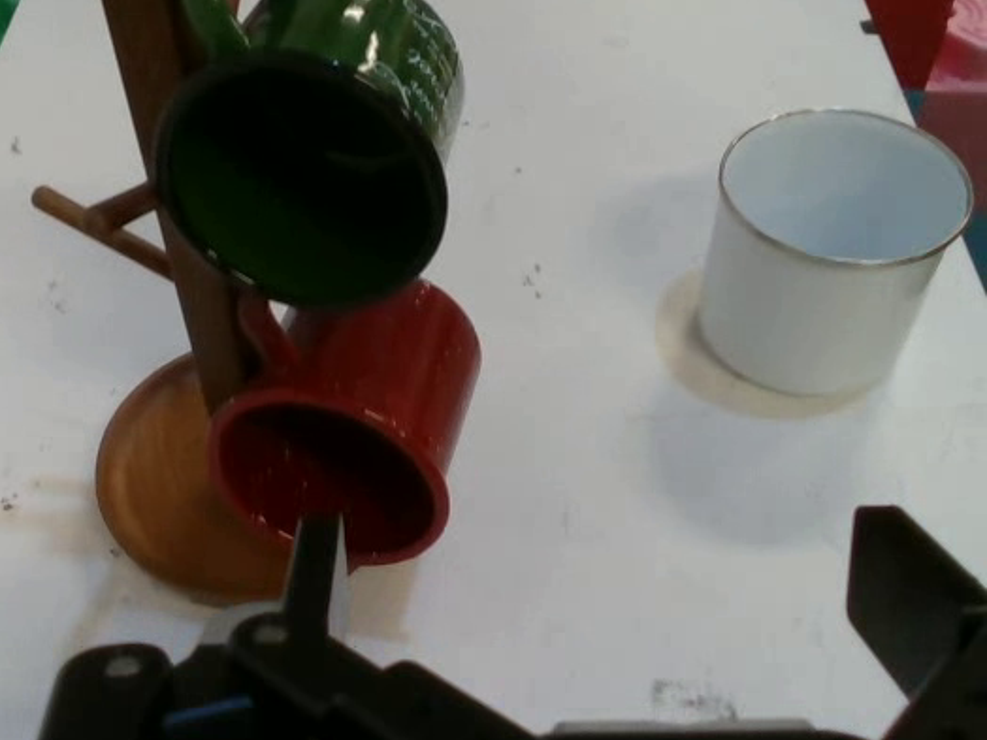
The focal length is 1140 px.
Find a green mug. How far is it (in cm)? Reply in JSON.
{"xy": [302, 147], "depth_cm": 40.3}
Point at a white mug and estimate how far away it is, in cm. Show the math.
Pixel: (842, 204)
Opposite edges: (815, 394), (857, 111)
Apparent span = √((857 − 815)² + (394 − 111)²) = 286 px
True span ≈ 13.6 cm
Distance = focal length × true span / apparent span = 1140 × 13.6 / 286 = 54.2 cm
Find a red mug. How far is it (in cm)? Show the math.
Pixel: (356, 370)
Opposite edges: (243, 393), (457, 438)
Apparent span = √((457 − 243)² + (438 − 393)²) = 219 px
True span ≈ 8.6 cm
Distance = focal length × true span / apparent span = 1140 × 8.6 / 219 = 44.8 cm
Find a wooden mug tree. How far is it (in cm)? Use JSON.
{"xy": [164, 514], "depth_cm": 52.2}
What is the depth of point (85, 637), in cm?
49.9
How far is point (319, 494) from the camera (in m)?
0.490
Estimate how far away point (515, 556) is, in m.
0.514
